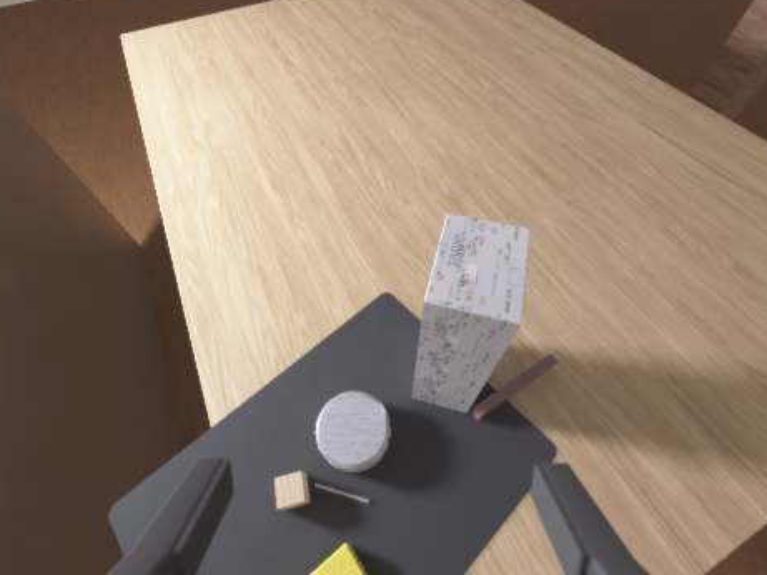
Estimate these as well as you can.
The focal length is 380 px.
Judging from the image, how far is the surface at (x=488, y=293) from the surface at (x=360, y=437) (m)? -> approximately 0.246 metres
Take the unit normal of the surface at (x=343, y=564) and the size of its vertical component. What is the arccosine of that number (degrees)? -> approximately 1°
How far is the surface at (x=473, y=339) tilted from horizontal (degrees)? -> approximately 90°
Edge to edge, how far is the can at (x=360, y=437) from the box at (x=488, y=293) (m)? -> approximately 0.040 metres
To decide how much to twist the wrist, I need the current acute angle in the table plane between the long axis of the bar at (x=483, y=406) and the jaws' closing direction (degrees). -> approximately 32°
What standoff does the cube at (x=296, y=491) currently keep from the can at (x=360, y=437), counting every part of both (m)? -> approximately 0.027 metres
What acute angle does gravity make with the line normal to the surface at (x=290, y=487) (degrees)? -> approximately 0°
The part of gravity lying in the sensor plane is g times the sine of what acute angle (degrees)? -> approximately 32°
